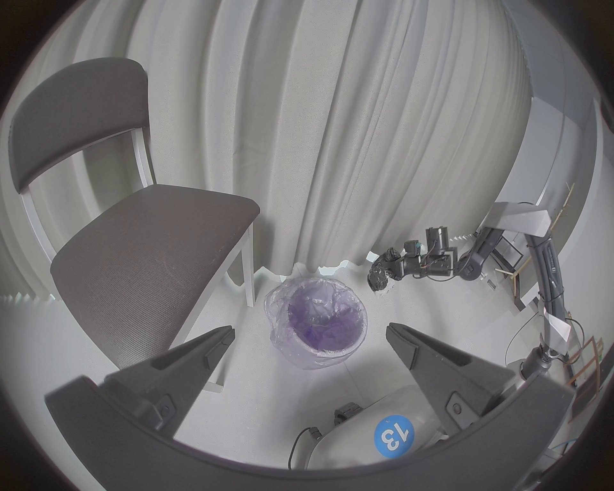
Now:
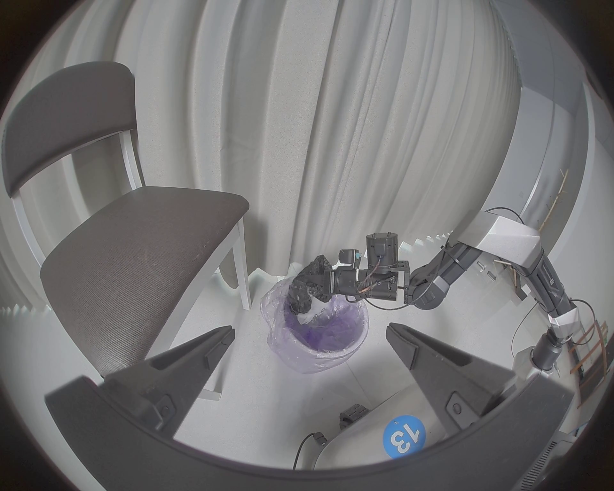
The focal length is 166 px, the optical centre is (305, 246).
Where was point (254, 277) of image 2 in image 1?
[259, 275]
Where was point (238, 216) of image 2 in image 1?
[249, 221]
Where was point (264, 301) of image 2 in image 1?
[268, 299]
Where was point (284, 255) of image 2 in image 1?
[289, 255]
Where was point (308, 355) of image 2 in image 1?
[309, 353]
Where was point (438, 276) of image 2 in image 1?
moved
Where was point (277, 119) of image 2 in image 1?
[289, 124]
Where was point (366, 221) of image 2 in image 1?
[371, 225]
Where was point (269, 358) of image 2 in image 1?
[270, 354]
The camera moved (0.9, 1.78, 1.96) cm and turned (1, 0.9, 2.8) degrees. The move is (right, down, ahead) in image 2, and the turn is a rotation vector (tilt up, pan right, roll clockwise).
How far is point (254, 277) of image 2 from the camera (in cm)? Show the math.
In image 1: (259, 275)
Lens distortion: small
With the camera's turn undone = (259, 275) rotated by (-1, -0.9, -2.8) degrees = (258, 280)
Disparity in x = 258 - 254 = 4 px, too small to triangulate
Estimated depth ≈ 72.2 cm
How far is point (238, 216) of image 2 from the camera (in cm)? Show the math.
In image 1: (249, 221)
Lens distortion: small
With the camera's turn undone = (249, 221) rotated by (-1, -0.9, -2.8) degrees = (245, 227)
Disparity in y = 227 - 216 = 11 px
Pixels from centre = 227 - 246 = -19 px
Depth = (focal length × move down - pixels from centre × move ahead) / disparity = (166 × 1.78 - (-19) × 1.96) / 11 = (295.48 - (-37.24)) / 11 = 332.72 / 11 = 30.2 cm
